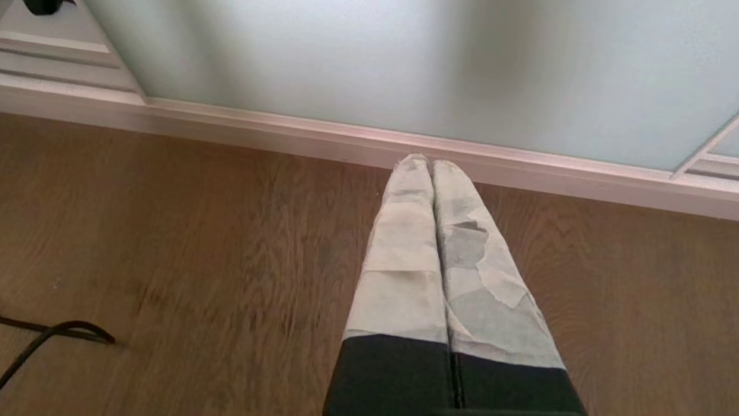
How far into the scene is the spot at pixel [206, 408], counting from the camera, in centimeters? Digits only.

67.2

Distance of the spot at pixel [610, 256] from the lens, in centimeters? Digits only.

80.1

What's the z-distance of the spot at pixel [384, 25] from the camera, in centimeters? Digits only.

56.8

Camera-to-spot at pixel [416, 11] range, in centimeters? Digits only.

54.1

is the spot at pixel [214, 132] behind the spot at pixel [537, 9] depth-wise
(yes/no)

yes

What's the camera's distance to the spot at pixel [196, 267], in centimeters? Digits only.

75.5

